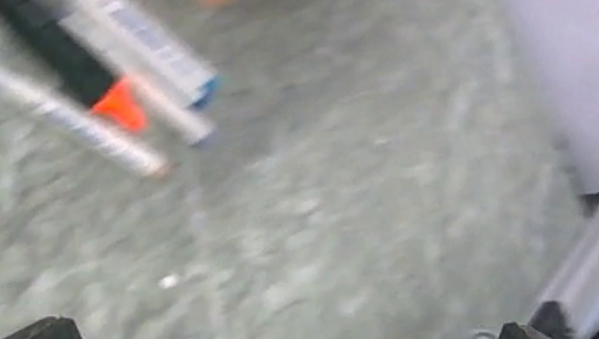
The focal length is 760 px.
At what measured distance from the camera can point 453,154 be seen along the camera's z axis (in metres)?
0.640

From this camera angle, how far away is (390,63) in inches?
23.72

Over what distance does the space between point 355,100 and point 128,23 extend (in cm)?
19.4

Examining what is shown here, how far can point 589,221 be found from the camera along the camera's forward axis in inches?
31.20

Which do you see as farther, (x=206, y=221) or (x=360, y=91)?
(x=360, y=91)

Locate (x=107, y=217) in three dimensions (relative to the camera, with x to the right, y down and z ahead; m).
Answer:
(-0.102, 0.026, 0.404)

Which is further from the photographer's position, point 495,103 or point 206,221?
point 495,103

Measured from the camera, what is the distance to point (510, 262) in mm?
670

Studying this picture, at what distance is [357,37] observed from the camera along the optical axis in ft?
1.906

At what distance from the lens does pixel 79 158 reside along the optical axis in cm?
39.9

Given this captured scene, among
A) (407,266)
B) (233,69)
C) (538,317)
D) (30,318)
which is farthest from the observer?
(538,317)

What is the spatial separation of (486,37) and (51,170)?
1.508ft

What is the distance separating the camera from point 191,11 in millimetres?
474

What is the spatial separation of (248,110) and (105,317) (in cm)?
16.5

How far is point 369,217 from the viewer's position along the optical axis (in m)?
0.548

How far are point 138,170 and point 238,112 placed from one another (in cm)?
8.7

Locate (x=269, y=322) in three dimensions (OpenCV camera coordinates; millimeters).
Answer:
(-18, 96, 464)

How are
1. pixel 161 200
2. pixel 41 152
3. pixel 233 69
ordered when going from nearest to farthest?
pixel 41 152
pixel 161 200
pixel 233 69

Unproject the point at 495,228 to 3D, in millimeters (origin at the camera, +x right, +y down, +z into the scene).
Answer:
(173, 52, 662)

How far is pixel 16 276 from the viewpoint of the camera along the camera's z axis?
36.2 centimetres

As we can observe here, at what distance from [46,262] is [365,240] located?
241 mm

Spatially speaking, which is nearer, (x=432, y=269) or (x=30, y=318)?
(x=30, y=318)

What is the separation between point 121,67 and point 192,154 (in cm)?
6.5
